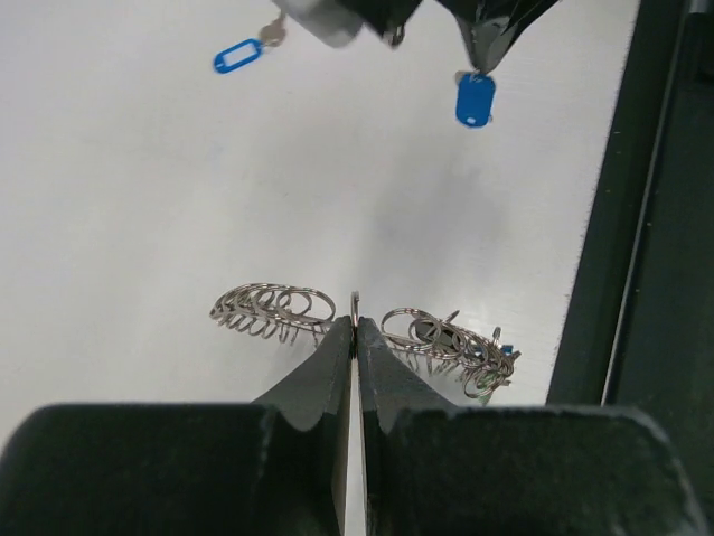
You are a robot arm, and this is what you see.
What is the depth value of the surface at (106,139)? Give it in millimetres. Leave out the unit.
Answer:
409
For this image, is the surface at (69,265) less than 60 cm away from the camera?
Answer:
yes
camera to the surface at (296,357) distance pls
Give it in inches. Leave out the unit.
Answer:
12.4
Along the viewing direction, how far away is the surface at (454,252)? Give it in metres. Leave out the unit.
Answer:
0.317
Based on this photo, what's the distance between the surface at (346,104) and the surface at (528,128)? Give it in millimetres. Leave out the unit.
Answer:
148
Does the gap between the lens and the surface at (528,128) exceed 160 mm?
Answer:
yes
